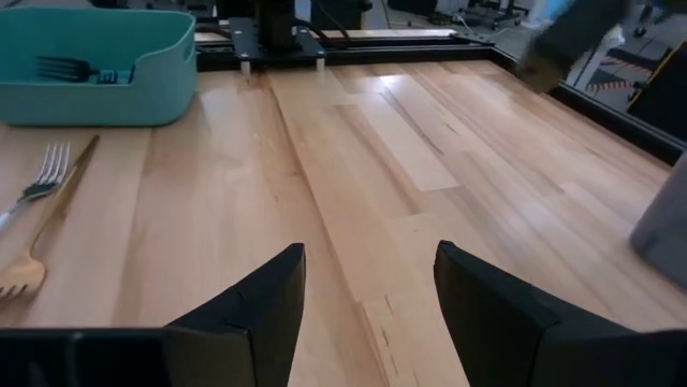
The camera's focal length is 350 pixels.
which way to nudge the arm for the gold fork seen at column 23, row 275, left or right left
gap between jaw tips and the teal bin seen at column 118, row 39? ~0.446m
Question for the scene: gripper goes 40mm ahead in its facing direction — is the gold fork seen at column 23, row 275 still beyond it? yes
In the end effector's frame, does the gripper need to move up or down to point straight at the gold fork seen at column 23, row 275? down
